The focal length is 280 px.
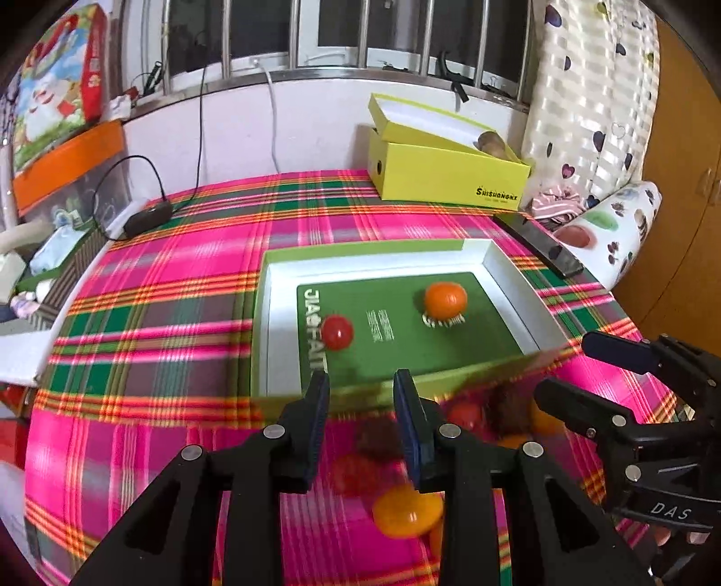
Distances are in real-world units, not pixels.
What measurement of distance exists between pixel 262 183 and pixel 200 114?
233 mm

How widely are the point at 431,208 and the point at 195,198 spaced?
427 millimetres

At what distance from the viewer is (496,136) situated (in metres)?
0.403

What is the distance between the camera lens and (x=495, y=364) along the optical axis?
0.561 feet

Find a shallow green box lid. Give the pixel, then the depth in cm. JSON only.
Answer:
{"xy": [518, 284], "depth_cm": 24.7}

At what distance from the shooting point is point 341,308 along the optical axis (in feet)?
0.805

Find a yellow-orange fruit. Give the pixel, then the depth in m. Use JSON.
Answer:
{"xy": [408, 515], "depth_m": 0.111}

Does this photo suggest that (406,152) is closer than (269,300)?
No

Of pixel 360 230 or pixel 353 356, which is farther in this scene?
pixel 360 230

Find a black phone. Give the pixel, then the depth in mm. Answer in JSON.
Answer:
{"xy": [540, 249], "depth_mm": 335}

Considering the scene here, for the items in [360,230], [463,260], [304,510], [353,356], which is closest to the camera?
[304,510]

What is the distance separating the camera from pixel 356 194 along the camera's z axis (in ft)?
1.425

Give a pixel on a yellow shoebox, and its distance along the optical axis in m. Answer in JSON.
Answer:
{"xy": [446, 176], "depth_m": 0.397}

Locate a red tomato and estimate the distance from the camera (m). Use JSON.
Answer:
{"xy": [337, 331], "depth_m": 0.201}

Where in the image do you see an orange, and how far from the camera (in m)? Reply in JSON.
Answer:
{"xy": [445, 299], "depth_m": 0.221}

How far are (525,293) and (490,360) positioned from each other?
0.270 ft

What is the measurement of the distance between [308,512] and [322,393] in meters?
0.095

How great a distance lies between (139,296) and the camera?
0.798ft

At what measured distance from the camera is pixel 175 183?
491mm

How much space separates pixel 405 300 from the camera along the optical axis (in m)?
0.256

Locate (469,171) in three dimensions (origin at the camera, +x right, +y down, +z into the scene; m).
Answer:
(0.177, -0.219, 0.389)

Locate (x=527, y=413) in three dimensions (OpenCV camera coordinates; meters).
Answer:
(0.118, 0.076, 0.161)

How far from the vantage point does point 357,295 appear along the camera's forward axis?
0.257 meters
